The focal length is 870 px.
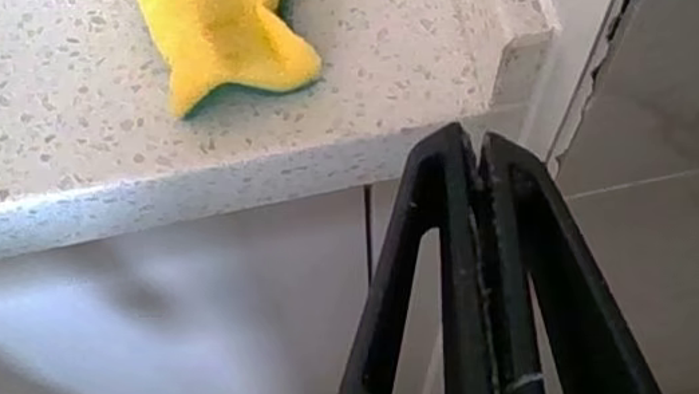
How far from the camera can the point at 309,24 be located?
0.921ft

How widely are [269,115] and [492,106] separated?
71 millimetres

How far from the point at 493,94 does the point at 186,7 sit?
0.098 meters

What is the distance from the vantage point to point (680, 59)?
25.1cm

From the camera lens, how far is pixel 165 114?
27.0 centimetres

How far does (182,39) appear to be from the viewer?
0.853 feet

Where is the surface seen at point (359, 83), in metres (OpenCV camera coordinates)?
(0.003, -0.036, 0.270)

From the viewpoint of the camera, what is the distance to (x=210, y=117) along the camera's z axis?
269mm

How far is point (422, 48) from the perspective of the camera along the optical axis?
0.273 metres

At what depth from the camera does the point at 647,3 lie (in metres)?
0.220

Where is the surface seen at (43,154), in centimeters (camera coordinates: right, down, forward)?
(-9.3, -1.3, 26.6)

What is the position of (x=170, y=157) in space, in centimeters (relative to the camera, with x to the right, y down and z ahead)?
(-5.4, -1.2, 26.4)

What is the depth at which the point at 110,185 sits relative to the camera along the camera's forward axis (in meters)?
0.261

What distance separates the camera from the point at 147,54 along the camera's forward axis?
0.279 m
